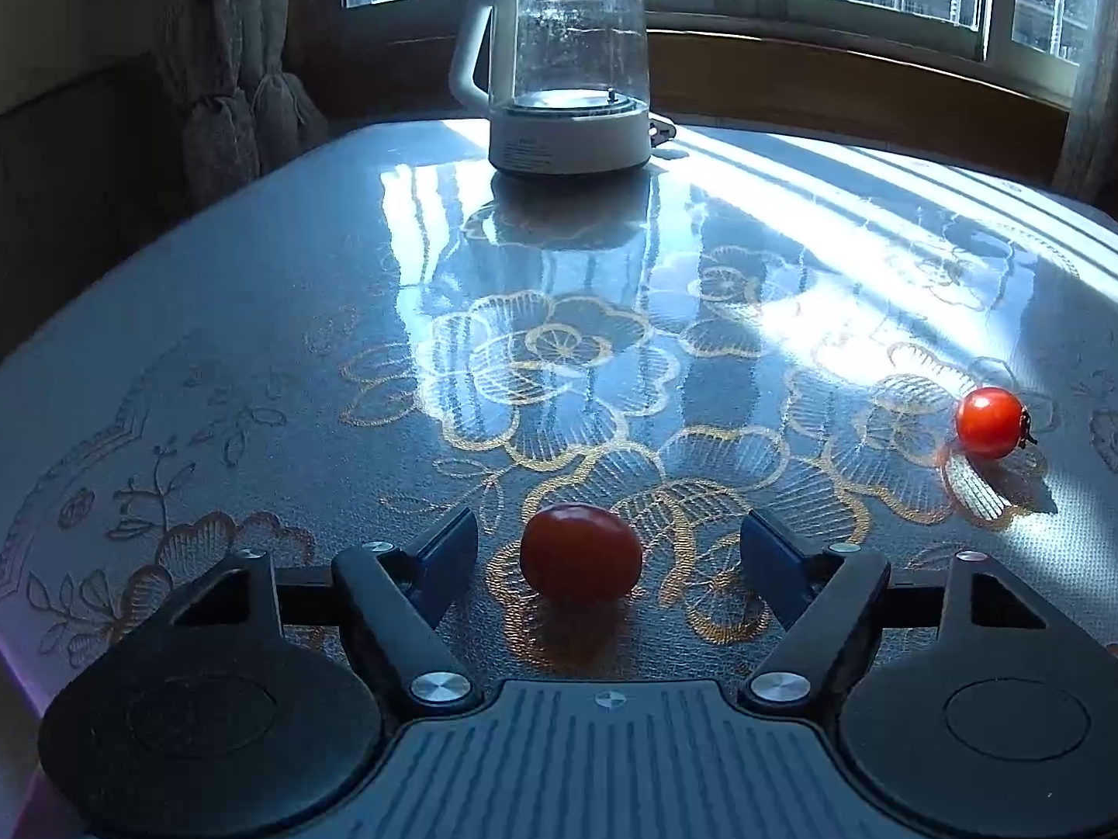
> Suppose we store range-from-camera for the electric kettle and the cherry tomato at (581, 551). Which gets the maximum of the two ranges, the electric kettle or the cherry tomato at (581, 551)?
the electric kettle
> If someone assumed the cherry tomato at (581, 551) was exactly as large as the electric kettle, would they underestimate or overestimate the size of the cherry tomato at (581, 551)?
overestimate
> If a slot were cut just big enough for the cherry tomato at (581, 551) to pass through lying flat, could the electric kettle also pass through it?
no
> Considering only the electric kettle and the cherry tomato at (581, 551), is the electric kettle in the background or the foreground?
the background
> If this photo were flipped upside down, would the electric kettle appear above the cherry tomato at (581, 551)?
no
